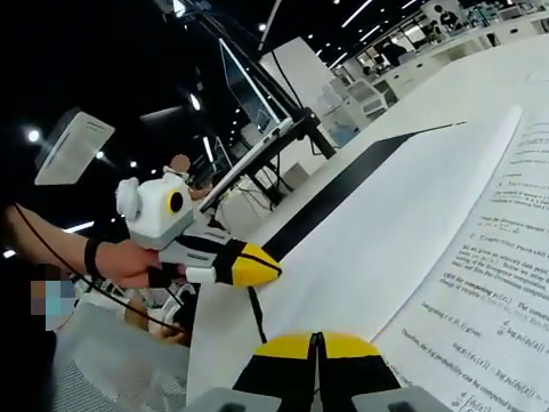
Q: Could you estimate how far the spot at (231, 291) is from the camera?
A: About 12.9 inches from the camera.
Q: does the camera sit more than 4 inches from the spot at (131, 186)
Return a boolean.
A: True
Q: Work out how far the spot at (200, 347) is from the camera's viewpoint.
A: 10.0 inches from the camera.
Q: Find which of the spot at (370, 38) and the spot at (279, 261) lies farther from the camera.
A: My answer is the spot at (370, 38).
